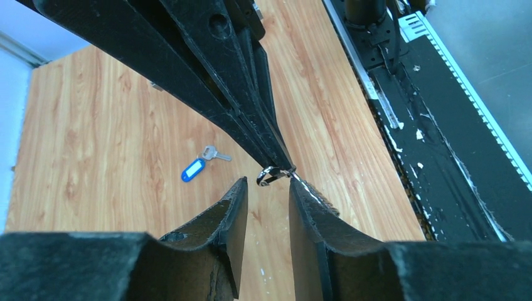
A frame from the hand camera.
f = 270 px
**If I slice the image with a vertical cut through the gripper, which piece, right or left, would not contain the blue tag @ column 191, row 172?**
right

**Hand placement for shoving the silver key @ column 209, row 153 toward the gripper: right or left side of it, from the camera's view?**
left

